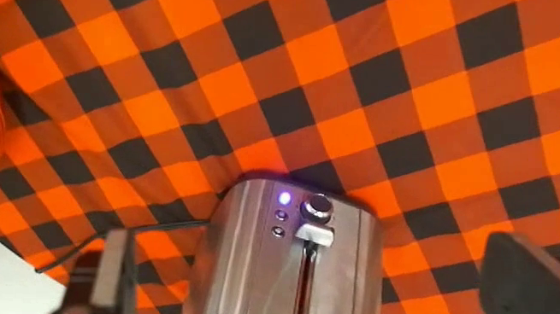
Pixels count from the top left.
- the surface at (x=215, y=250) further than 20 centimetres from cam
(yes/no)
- yes
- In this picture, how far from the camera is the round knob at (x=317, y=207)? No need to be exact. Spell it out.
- fifty-three centimetres
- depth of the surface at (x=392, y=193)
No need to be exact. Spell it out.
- fifty-eight centimetres
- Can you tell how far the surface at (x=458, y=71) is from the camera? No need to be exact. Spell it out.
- fifty centimetres
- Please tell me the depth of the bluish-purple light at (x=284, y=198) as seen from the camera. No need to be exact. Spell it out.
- fifty-four centimetres
